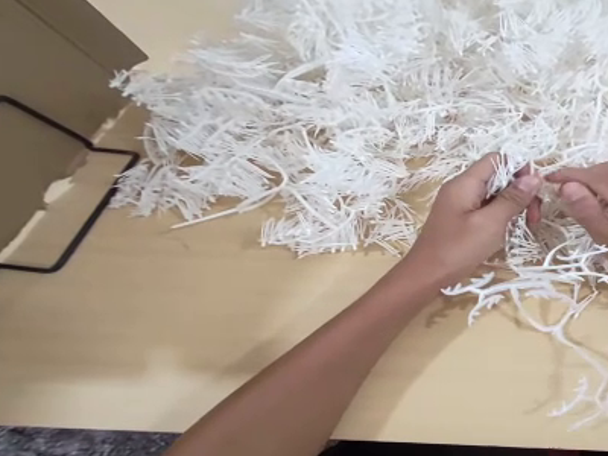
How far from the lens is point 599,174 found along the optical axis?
0.270m

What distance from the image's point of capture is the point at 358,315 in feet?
1.022

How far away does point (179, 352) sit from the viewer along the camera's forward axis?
406 millimetres

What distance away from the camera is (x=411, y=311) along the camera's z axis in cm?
30.8

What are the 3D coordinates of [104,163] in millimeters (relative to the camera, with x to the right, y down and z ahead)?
(-160, -75, 537)

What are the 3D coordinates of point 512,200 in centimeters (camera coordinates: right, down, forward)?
(12.9, -2.5, 29.8)

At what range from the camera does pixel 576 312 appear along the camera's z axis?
0.307 m

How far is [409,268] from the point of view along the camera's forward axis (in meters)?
0.307

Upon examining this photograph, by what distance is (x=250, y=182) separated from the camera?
421 millimetres

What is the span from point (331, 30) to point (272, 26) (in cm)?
6.0

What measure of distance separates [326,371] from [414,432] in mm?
84

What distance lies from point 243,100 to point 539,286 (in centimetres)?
27.4

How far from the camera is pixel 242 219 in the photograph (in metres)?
0.451

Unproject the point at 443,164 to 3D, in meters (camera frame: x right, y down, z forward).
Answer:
(0.109, -0.072, 0.400)

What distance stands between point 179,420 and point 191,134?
0.268 meters

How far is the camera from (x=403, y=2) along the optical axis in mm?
344
